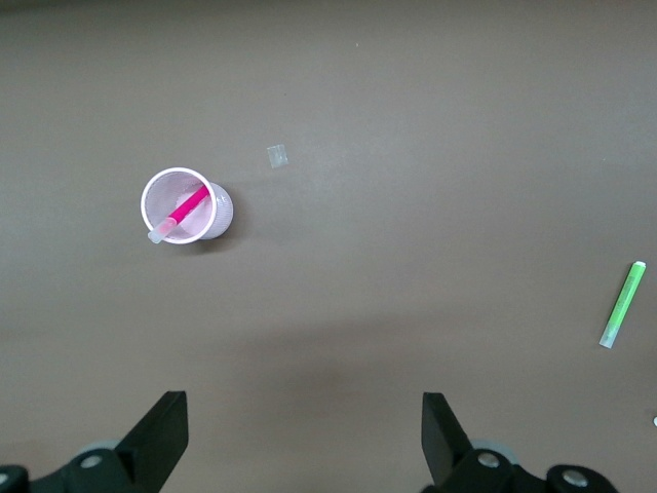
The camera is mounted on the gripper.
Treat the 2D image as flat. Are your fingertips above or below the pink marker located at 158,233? In the 2D image, the fingertips are below the pink marker located at 158,233.
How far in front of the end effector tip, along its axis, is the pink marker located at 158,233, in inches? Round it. Roughly 12 in ahead of the tips.
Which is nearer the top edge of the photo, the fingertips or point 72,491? The fingertips are nearer the top of the photo than point 72,491.
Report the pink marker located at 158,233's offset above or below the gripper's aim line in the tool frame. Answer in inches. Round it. It's 2 in up in the gripper's frame.
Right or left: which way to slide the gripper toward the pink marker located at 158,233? Should be left.
